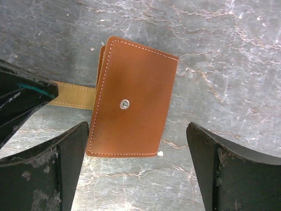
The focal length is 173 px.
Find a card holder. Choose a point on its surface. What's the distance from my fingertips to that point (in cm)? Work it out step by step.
Where the fingertips would meet: at (137, 126), depth ≈ 14.9 cm
Card holder: at (131, 105), depth ≈ 15.5 cm
Forward = object depth - fingertip depth = 15.5 - 14.9 = 0.6 cm
Right of the fingertips ≈ -0.5 cm
Down from the fingertips ≈ -1.8 cm
Distance = sqrt(forward^2 + right^2 + down^2) = sqrt(0.6^2 + (-0.5)^2 + (-1.8)^2) = 2.0 cm
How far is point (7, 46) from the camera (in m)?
0.142
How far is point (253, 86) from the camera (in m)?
0.217
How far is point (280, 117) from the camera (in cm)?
24.1
